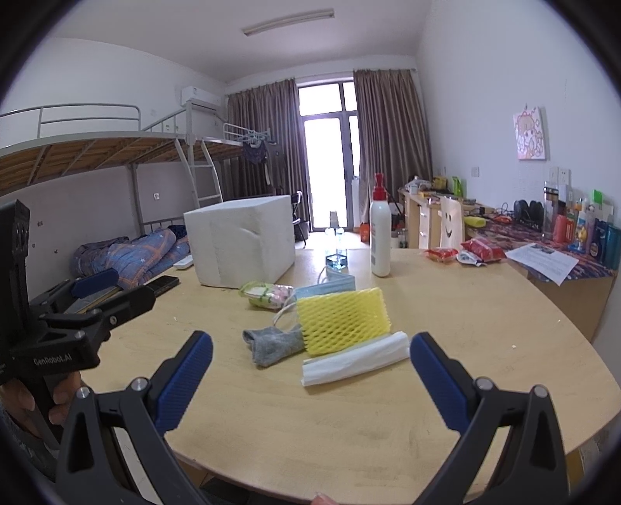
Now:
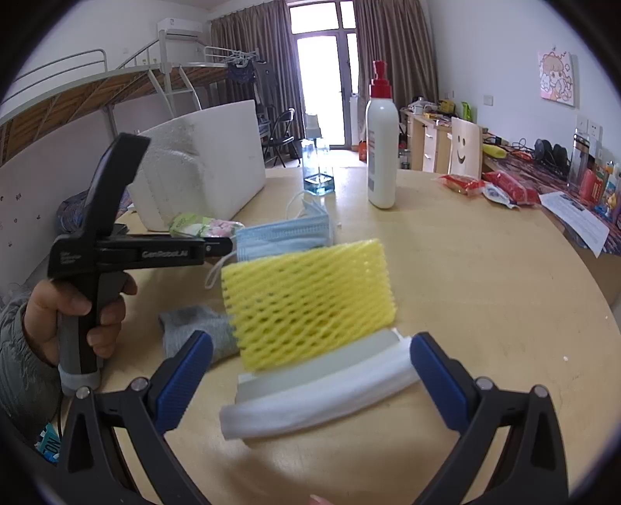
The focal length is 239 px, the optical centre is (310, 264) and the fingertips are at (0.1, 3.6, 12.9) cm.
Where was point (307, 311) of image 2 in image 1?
[343, 322]
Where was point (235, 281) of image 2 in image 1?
[305, 308]
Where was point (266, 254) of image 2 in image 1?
[320, 294]
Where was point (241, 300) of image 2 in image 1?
[309, 315]
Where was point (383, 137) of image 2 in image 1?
[381, 227]
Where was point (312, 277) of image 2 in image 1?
[346, 305]
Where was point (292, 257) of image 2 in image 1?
[335, 294]
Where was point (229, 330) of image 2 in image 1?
[297, 336]
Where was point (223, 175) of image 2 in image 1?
[273, 251]
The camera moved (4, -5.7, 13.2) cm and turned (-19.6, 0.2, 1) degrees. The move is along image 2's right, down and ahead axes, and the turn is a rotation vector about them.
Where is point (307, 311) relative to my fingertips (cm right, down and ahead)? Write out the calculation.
Same point in image 1: (343, 322)
Lens distortion: small
Corrected for the turn = (343, 322) rotated by (19.6, -0.2, -1) degrees = (342, 238)
Parallax in y = 238 - 311 = -73 px
Pixels from centre = 238 - 264 = -26 px
Depth = (focal length * move down - pixels from centre * move ahead) / parallax = (239 * (-5.7) - (-26) * 13.2) / (-73) = (-1362.3 - (-343.2)) / (-73) = -1019.1 / (-73) = 14.0 cm
Right of the camera = (x - centre x) * depth / focal length = (307 - 310) * 14.0 / 239 = -0.2 cm
Down from the camera = (y - centre y) * depth / focal length = (311 - 264) * 14.0 / 239 = 2.8 cm
Offset = (right, down, depth) - fingertips = (-0.2, 2.8, 14.0) - (0.1, 3.6, 12.9) = (-0.3, -0.8, 1.1) cm
Would the fingertips close on that exact spot? maybe
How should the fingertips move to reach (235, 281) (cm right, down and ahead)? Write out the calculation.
Same point in image 1: (305, 308)
Lens distortion: small
Corrected for the turn = (305, 308) rotated by (19.6, -0.2, -1) degrees = (304, 226)
Parallax in x = 304 - 235 = 69 px
Pixels from centre = 304 - 310 = -6 px
Depth = (focal length * move right - pixels from centre * move ahead) / parallax = (239 * 4 - (-6) * 13.2) / 69 = (956 - (-79.2)) / 69 = 1035.2 / 69 = 15.0 cm
Right of the camera ≈ -5.0 cm
Down from the camera ≈ 1.1 cm
Offset = (right, down, depth) - fingertips = (-5.0, 1.1, 15.0) - (0.1, 3.6, 12.9) = (-5.1, -2.5, 2.1) cm
Would the fingertips close on that exact spot? no
